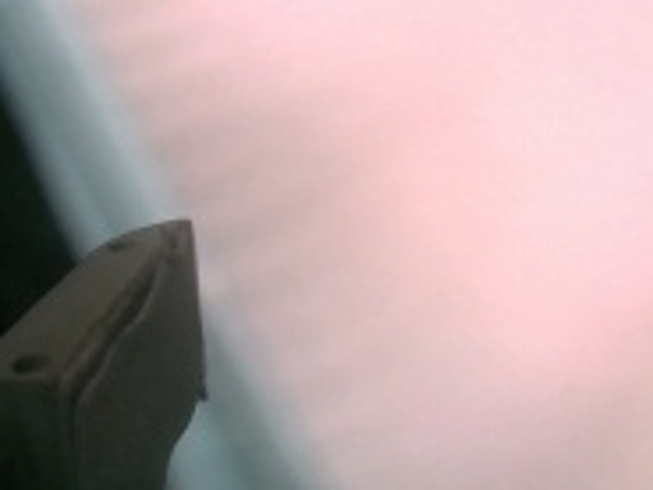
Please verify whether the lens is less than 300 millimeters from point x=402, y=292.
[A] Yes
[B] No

A

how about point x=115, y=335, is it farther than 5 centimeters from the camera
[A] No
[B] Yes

B

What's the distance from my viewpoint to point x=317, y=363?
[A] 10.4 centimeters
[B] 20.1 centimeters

B

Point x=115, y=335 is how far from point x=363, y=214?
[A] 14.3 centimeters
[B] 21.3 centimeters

A

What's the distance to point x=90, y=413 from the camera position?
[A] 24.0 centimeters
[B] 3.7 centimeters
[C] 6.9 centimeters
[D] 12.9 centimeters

C

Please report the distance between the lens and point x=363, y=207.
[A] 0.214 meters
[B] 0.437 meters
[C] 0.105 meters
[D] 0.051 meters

A

